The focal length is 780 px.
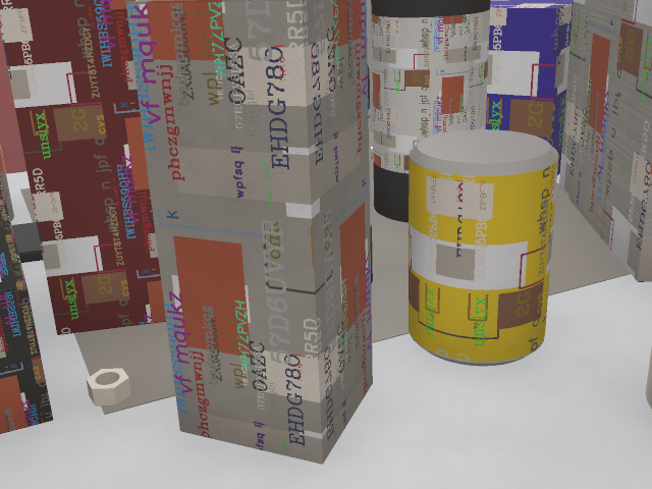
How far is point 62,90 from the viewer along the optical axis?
1.350ft

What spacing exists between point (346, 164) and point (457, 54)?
0.891 ft

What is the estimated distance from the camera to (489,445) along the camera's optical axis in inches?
13.91

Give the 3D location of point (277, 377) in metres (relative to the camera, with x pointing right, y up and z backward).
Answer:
(-0.021, -0.057, -0.333)

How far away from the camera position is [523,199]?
379 millimetres

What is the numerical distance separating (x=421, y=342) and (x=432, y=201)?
8.3 centimetres

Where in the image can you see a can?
[480, 243]

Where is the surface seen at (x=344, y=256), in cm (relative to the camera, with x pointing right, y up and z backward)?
(0.8, -0.5, -34.0)

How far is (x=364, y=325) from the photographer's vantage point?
377 millimetres

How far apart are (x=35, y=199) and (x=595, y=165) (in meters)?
0.39

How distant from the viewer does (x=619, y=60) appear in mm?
523

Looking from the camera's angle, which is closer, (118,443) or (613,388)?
(118,443)

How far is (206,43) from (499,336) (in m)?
0.21

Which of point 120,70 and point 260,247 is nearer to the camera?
point 260,247

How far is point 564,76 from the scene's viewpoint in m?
0.68

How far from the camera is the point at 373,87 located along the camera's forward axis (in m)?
0.61

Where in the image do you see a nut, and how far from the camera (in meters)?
[108, 386], 0.388 meters

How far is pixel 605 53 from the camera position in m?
0.55

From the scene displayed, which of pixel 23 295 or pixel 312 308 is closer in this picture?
pixel 312 308
